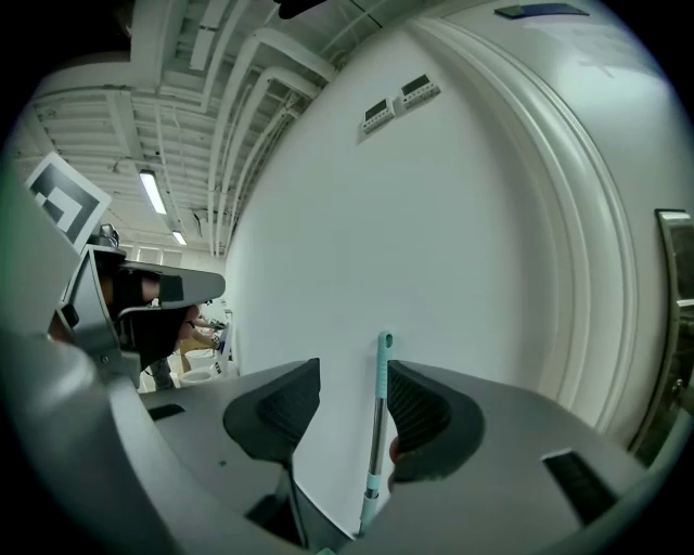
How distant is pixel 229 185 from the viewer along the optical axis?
1.627m

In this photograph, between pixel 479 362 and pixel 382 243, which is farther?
pixel 382 243

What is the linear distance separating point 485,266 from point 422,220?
0.354 feet

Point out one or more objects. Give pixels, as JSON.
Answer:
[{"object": "mop", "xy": [380, 413]}]

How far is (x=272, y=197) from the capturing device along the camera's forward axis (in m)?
0.880

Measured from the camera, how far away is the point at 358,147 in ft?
1.115

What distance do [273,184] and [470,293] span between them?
3.815 ft

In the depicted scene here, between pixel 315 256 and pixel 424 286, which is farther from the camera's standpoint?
pixel 315 256

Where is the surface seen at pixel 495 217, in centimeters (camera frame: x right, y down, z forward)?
(17.4, -7.5, 15.0)

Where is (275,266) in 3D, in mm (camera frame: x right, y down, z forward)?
(-320, -59, 679)

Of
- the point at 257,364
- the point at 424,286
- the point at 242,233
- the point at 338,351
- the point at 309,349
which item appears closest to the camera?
the point at 424,286

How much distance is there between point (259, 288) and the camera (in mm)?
884

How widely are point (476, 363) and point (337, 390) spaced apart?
0.927 ft

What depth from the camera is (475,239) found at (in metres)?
0.168

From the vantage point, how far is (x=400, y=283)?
0.794ft

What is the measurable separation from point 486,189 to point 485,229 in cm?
5.5

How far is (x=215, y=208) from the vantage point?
211.9cm

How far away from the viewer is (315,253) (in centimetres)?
43.1
